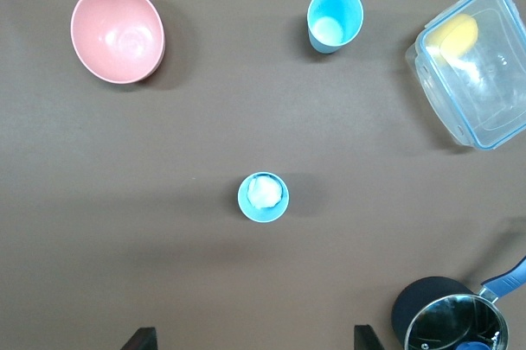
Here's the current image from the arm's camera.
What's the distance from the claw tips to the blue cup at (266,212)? 40.1 cm
